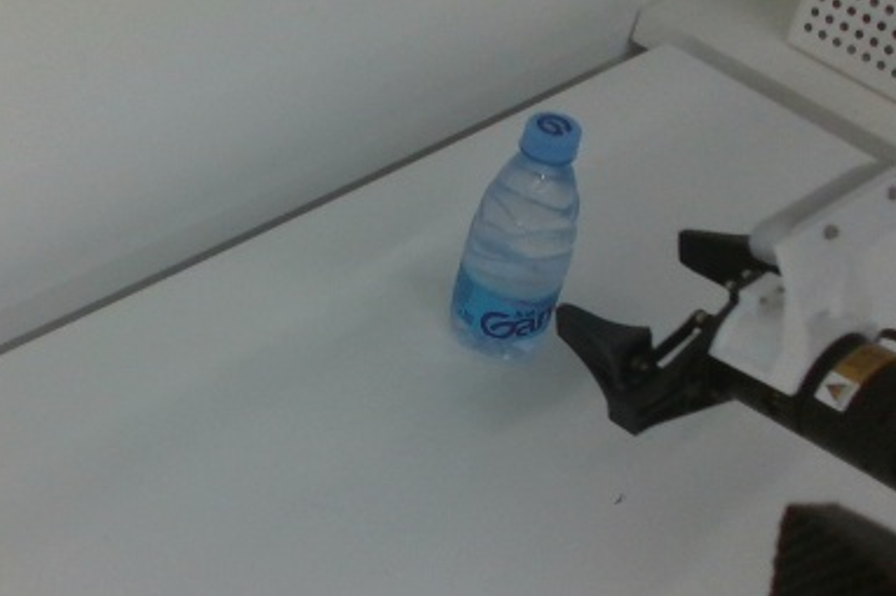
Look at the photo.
The bottle is approximately 61 millimetres in width.
The bottle is at a depth of 619 millimetres.
